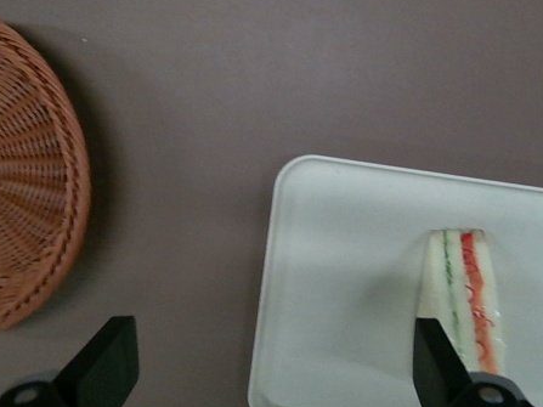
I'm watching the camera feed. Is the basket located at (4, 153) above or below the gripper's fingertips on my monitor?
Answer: above
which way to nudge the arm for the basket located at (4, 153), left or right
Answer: left
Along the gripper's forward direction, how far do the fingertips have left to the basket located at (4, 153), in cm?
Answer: approximately 26.9cm
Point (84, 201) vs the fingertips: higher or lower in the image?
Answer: higher
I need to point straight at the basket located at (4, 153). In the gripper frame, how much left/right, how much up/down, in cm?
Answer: left: 26.7cm, up: 2.6cm
